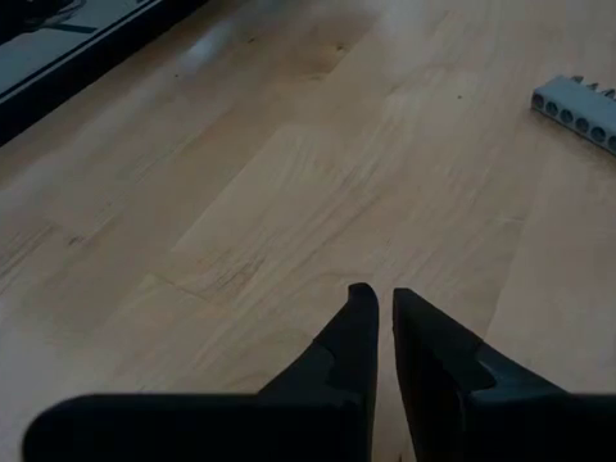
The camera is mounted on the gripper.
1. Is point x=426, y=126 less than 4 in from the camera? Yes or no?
no
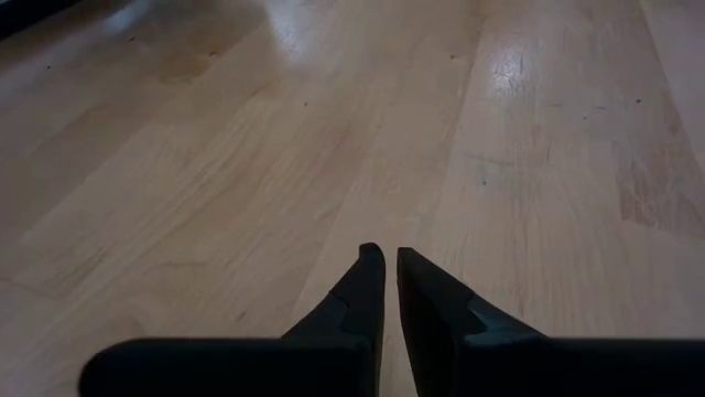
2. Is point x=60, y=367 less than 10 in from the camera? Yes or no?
yes
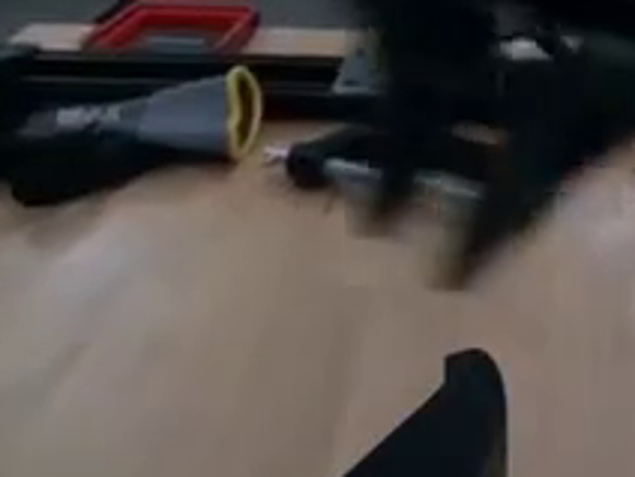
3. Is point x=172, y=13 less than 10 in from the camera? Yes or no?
no
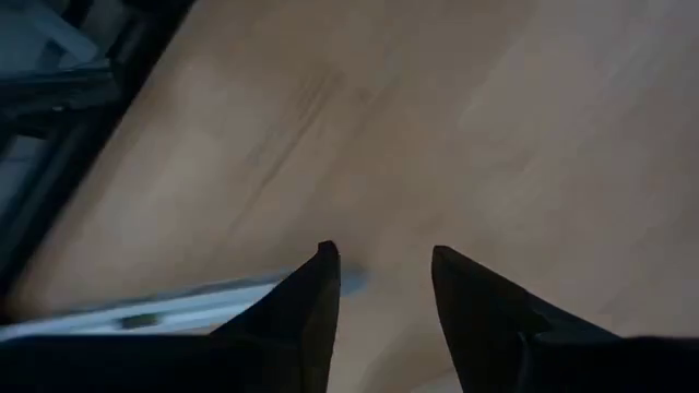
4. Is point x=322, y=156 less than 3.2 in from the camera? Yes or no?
no
